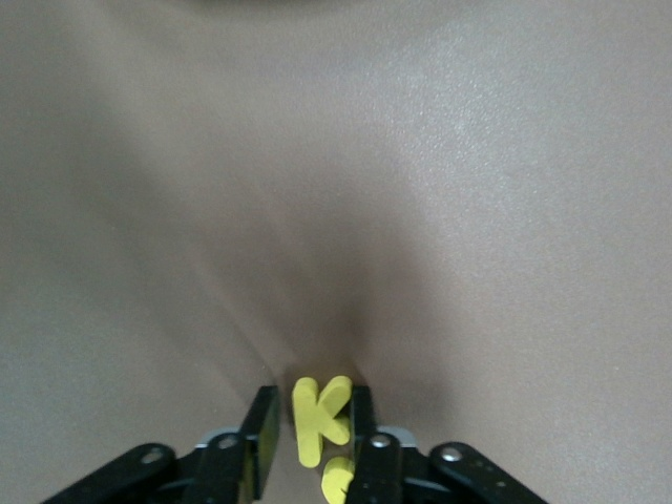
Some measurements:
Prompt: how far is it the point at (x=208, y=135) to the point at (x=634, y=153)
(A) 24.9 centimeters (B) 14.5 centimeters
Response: (B) 14.5 centimeters

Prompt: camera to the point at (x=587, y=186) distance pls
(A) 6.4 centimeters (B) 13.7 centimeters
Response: (B) 13.7 centimeters

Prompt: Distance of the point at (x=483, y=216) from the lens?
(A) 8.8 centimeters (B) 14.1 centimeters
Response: (B) 14.1 centimeters

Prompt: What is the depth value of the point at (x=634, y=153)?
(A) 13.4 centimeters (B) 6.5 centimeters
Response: (A) 13.4 centimeters

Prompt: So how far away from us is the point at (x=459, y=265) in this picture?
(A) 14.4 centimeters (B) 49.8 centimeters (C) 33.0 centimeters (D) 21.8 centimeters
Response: (A) 14.4 centimeters

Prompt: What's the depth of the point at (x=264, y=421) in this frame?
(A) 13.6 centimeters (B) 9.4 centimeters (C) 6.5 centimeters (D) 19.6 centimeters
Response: (A) 13.6 centimeters

